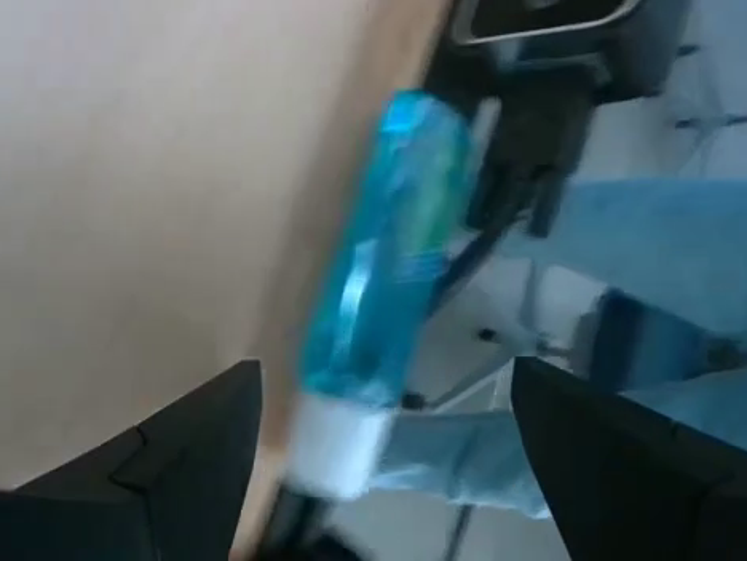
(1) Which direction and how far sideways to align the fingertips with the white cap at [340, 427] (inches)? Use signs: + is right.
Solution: -0.4
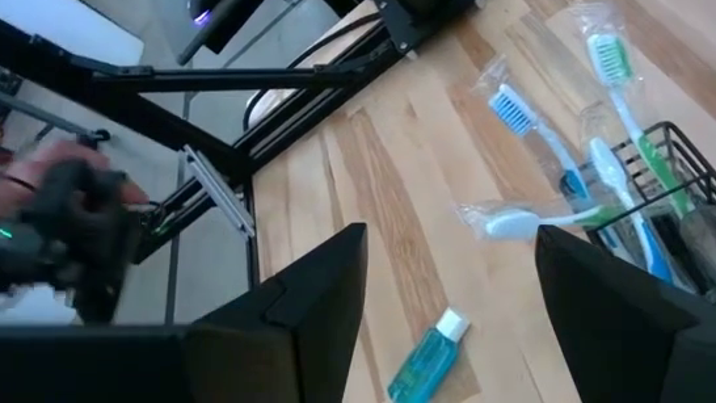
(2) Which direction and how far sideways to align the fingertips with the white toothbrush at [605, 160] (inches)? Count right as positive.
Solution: 4.0
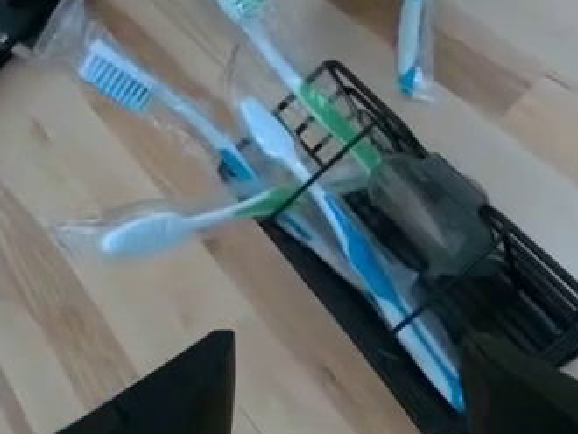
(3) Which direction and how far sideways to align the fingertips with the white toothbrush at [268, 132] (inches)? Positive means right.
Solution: -0.9
